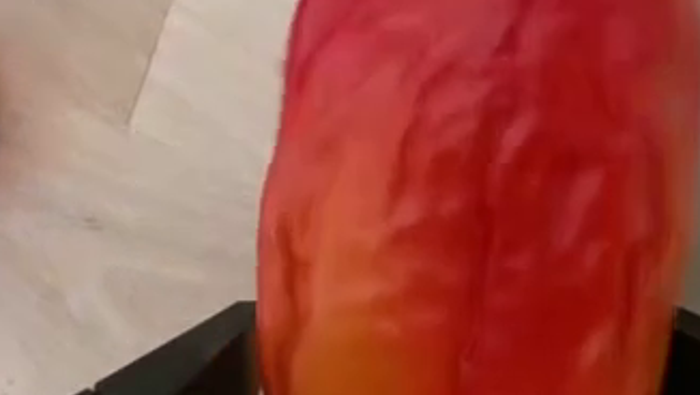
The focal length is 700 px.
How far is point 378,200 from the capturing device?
69 mm

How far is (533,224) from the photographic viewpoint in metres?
0.07

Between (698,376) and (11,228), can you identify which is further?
(11,228)

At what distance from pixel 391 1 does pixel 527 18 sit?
0.01m

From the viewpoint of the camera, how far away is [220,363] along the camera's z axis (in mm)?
85

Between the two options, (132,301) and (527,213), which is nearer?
(527,213)

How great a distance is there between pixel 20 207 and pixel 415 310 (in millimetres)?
138

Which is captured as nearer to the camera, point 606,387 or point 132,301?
point 606,387

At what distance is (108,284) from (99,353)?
0.02m

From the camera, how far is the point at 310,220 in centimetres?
7.2

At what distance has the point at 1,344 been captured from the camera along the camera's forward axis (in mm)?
178

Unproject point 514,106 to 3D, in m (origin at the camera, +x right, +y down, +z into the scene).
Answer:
(0.016, -0.009, 0.065)

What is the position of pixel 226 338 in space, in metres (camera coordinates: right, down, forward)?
(-0.016, 0.018, 0.090)

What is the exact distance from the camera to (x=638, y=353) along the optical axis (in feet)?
0.23

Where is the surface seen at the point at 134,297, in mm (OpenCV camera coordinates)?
(-49, 23, 159)

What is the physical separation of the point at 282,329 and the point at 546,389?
0.093 ft

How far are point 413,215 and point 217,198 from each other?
8.8 cm

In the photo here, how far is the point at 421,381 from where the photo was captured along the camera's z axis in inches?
2.70

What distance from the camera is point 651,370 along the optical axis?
0.235 ft

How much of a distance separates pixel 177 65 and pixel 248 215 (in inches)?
1.47

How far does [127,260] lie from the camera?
0.16 m
